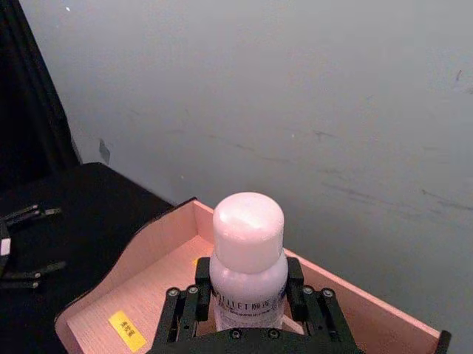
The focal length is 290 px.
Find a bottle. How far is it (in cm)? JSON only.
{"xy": [248, 262], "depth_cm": 12.9}
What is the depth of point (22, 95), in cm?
78.2
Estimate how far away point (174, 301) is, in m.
0.132
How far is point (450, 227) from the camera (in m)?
0.259
